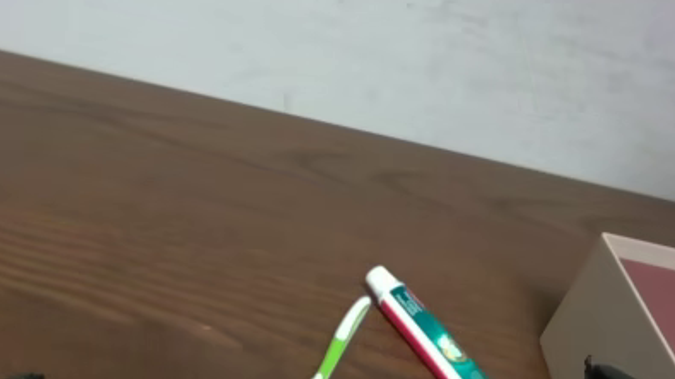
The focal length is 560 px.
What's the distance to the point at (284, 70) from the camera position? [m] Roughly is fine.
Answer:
Somewhere near 0.60 meters.
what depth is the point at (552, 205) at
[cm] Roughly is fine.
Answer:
57 centimeters.
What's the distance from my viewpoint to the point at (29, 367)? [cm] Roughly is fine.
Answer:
I'd estimate 27 centimeters.
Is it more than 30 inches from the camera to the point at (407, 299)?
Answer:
No.
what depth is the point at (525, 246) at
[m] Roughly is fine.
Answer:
It's about 0.49 meters away.
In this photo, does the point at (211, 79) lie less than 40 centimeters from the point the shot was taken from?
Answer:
No.
